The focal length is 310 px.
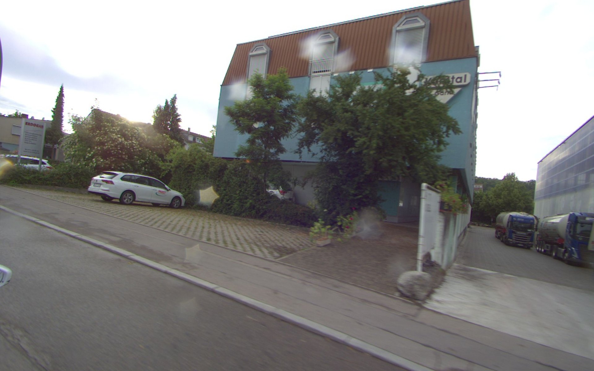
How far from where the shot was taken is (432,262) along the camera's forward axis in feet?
25.8

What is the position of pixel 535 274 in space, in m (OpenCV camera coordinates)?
(10.89, 3.56, 14.03)

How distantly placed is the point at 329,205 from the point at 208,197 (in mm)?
7241

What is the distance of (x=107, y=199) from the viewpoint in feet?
48.0

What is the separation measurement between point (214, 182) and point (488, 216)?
7617 cm

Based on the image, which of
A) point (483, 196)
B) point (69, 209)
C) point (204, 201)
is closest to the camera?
point (69, 209)

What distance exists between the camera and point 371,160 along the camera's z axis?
9750 mm

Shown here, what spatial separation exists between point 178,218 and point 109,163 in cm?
1107

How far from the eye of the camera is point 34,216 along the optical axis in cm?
828

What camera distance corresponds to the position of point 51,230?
701cm

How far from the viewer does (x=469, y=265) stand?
1353 cm

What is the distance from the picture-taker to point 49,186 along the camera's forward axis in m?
16.4

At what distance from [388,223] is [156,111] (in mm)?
38872

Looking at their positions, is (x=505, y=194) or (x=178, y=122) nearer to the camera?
(x=178, y=122)

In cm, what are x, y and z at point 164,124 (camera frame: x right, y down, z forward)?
(-1823, -905, 4146)

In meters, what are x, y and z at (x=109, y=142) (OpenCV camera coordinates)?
(-11.57, -3.02, 18.71)

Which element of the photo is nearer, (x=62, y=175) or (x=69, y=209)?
(x=69, y=209)

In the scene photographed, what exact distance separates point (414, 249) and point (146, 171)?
18743 mm

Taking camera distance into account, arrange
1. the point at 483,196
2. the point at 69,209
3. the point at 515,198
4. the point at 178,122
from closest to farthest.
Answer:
1. the point at 69,209
2. the point at 178,122
3. the point at 515,198
4. the point at 483,196

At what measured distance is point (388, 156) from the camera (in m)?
9.75

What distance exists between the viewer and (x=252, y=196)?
15321 millimetres

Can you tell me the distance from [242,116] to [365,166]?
21.7ft

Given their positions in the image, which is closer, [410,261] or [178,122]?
[410,261]
